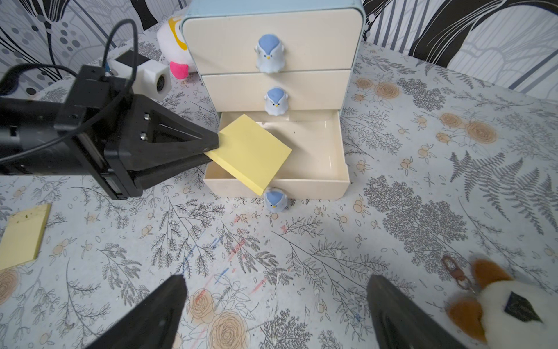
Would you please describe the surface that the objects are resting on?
A pale cloth with a plant pattern
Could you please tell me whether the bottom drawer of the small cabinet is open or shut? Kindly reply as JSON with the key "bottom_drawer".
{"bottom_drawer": "open"}
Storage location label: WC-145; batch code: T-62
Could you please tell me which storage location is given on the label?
WC-145
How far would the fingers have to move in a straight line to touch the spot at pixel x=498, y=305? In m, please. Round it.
roughly 0.22 metres
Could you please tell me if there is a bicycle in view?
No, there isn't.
